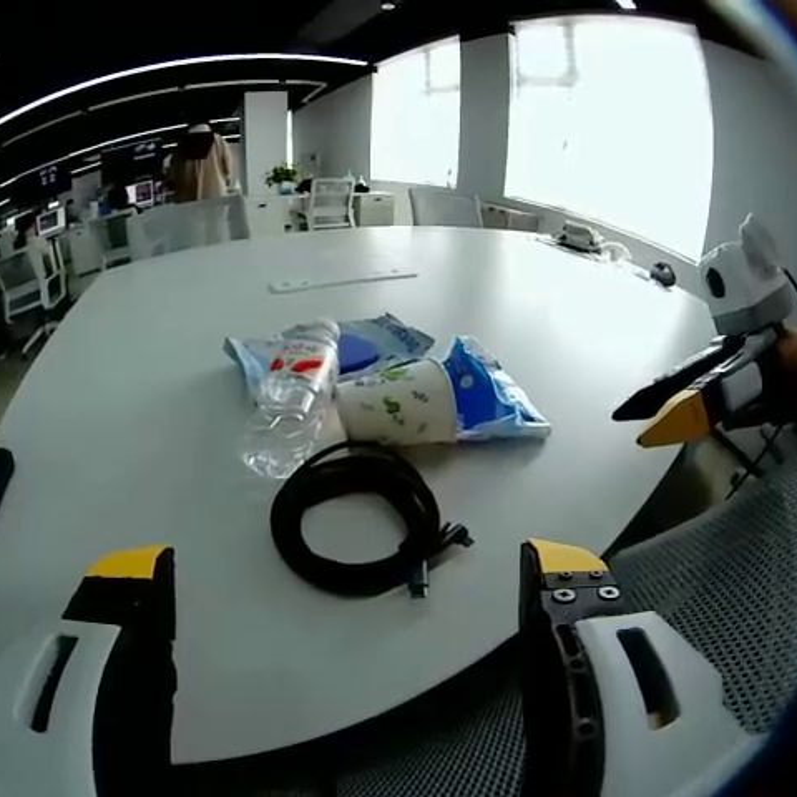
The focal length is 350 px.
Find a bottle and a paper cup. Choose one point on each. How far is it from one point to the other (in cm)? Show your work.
Bottle: at (294, 397), depth ≈ 25.8 cm
Paper cup: at (400, 405), depth ≈ 24.8 cm
Gap in the image plane ≈ 7.7 cm
Depth gap = 25.8 - 24.8 = 1.0 cm
Total distance = √(gap in the image plane² + depth gap²) = √(7.7² + 1.0²) = 7.8 cm
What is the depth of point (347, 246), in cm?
89.0
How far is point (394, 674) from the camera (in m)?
0.140
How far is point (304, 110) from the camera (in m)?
5.121
